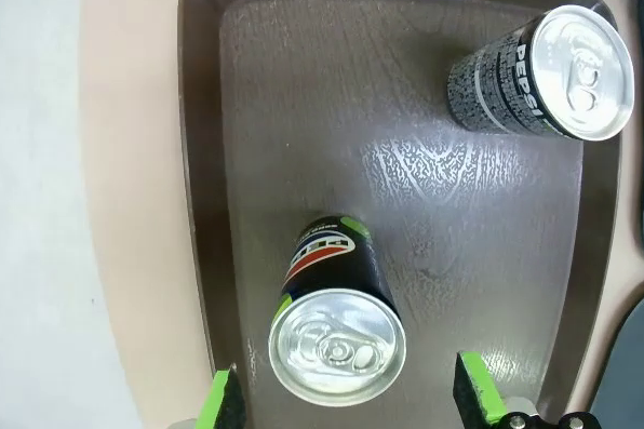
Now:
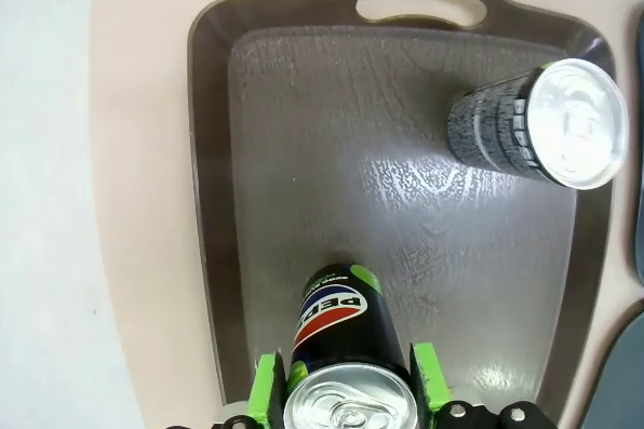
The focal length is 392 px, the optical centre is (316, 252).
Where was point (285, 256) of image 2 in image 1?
[279, 225]
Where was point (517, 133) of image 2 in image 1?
[521, 80]
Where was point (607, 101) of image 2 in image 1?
[612, 50]
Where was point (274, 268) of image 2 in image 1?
[268, 238]
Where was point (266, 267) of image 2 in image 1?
[259, 237]
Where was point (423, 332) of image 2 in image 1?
[424, 307]
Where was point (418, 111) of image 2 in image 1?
[417, 74]
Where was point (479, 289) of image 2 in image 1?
[482, 261]
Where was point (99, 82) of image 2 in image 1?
[90, 52]
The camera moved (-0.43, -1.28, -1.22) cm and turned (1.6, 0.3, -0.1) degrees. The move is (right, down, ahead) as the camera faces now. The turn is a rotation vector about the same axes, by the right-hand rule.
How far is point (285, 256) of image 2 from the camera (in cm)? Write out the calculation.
Match in image 1: (279, 225)
Lens distortion: small
With the camera's turn undone = (279, 225) rotated by (-1.6, -0.3, 0.1) degrees = (277, 236)
Disparity in y = 236 - 256 = -20 px
Pixels from centre = 236 - 252 = -16 px
Depth = (focal length * move down - pixels from centre * move ahead) / disparity = (392 * (-1.28) - (-16) * (-1.22)) / (-20) = (-501.76 - 19.52) / (-20) = -521.28 / (-20) = 26.1 cm
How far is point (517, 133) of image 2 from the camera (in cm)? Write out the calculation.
Match in image 1: (521, 80)
Lens distortion: too large to triangulate
Estimated depth ~ 13.5 cm
